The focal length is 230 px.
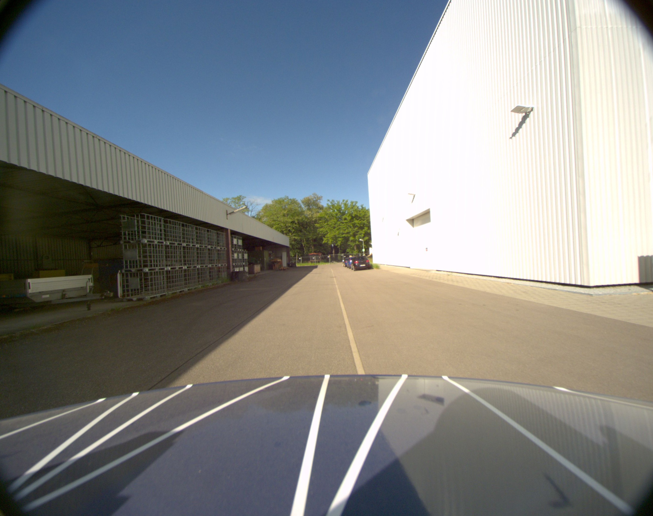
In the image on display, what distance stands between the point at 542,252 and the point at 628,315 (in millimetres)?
3350

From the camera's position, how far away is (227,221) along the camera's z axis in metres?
16.5

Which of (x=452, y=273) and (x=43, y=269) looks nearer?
(x=452, y=273)

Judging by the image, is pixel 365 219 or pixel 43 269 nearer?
pixel 43 269

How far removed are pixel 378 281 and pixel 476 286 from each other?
565 centimetres

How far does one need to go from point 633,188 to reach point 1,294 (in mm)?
17856

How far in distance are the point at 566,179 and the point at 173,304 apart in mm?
14023

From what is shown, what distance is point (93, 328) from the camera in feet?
20.0

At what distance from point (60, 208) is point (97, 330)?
11806mm

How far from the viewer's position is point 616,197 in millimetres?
6218

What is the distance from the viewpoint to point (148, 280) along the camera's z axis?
9718 mm

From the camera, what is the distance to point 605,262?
20.6ft

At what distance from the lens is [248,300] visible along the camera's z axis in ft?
30.5

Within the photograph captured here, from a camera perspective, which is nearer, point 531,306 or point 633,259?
point 531,306

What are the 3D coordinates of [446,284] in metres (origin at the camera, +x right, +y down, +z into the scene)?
(5.33, 1.07, 10.26)

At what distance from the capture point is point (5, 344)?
4.85m

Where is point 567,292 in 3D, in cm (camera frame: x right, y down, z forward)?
(707, 94, 676)

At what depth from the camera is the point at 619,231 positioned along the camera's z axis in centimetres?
624

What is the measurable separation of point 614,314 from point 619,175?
13.8 feet

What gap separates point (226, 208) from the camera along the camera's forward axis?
649 inches

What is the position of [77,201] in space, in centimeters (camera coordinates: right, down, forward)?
(-1298, -306, 1188)

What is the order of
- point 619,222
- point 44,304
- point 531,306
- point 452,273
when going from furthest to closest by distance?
point 452,273 > point 44,304 > point 619,222 > point 531,306

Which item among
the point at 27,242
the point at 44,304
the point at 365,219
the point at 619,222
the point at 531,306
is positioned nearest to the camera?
the point at 531,306
